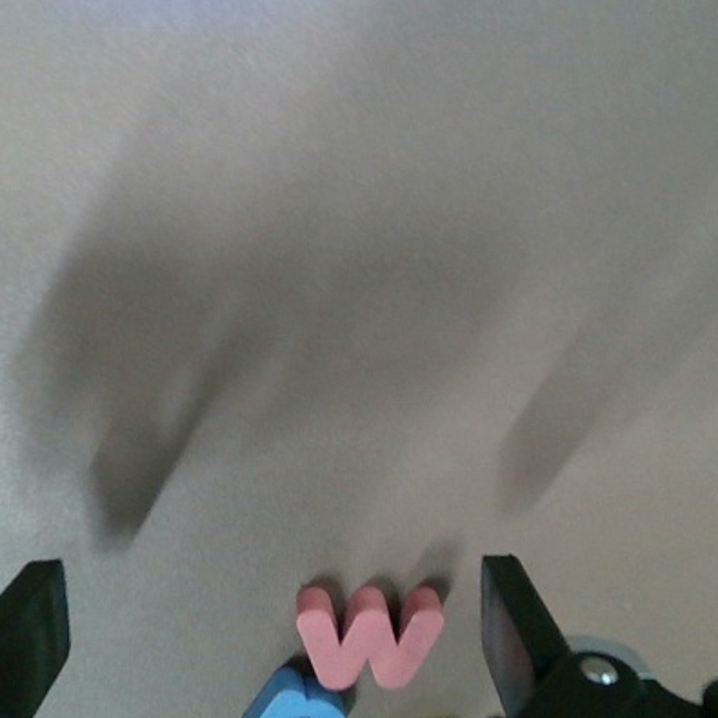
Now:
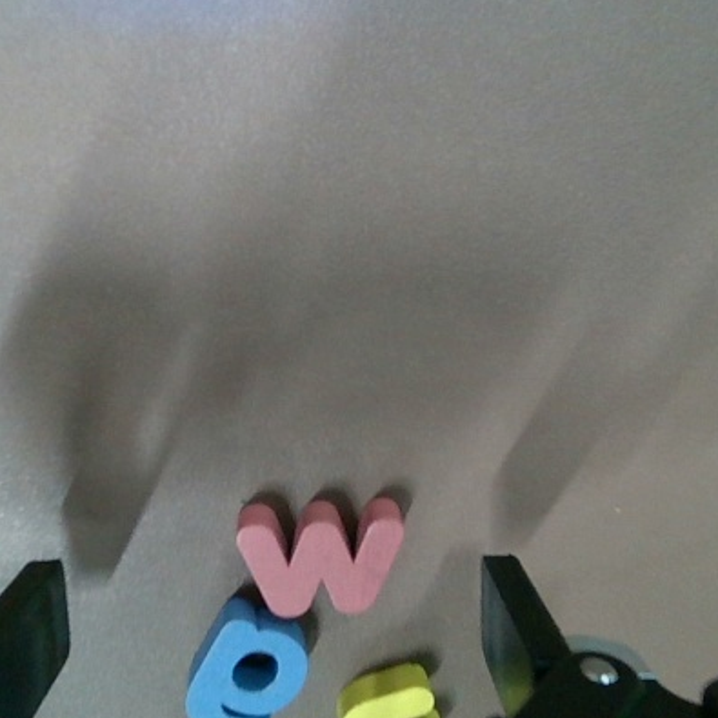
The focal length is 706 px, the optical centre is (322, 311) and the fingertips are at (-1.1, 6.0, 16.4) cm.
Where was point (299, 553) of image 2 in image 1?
[350, 636]
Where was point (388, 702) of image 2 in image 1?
out of view
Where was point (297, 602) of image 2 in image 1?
[344, 677]
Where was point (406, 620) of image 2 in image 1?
[434, 693]
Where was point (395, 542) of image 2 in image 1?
[435, 631]
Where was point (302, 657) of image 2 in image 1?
out of view
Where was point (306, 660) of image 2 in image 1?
out of view
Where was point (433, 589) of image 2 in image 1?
[462, 671]
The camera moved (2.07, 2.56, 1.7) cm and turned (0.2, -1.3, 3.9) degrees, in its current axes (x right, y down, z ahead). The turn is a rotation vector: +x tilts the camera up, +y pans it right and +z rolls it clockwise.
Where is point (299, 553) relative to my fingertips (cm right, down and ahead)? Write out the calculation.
Same point in image 1: (350, 636)
Lens distortion: small
With the camera's turn undone = (350, 636) rotated by (-0.2, 1.3, -3.9) degrees = (388, 636)
Parallax in x = 388 - 299 = 89 px
Pixels from centre = 388 - 322 = 66 px
Depth = (focal length · move right - pixels from centre · move ahead) / parallax = (706 · 2.07 - 66 · 1.7) / 89 = (1461.42 - 112.2) / 89 = 1349.22 / 89 = 15.2 cm
Right of the camera = (x - centre x) · depth / focal length = (299 - 322) · 15.2 / 706 = -0.5 cm
Down from the camera = (y - centre y) · depth / focal length = (553 - 311) · 15.2 / 706 = 5.2 cm
From the fingertips = (right, down, depth) - fingertips = (-0.5, 5.2, 15.2) - (-1.1, 6.0, 16.4) = (0.6, -0.8, -1.2) cm
Between the fingers? yes
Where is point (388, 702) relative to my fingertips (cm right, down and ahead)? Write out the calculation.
Same point in image 1: out of view, so can't triangulate
Estimated depth ≈ 16.3 cm
Right of the camera = (x - centre x) · depth / focal length = (388 - 322) · 16.3 / 706 = 1.5 cm
Down from the camera = (y - centre y) · depth / focal length = (702 - 311) · 16.3 / 706 = 9.0 cm
From the fingertips = (right, down, depth) - fingertips = (1.5, 9.0, 16.3) - (-1.1, 6.0, 16.4) = (2.6, 3.0, -0.1) cm
Between the fingers? no
